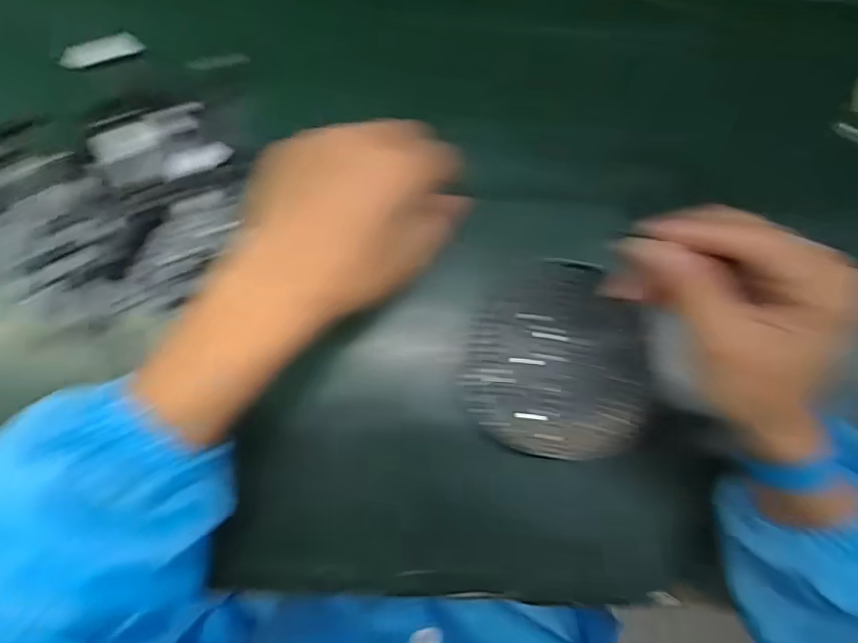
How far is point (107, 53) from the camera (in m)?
0.341
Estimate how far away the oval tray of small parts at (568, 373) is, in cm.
34.6
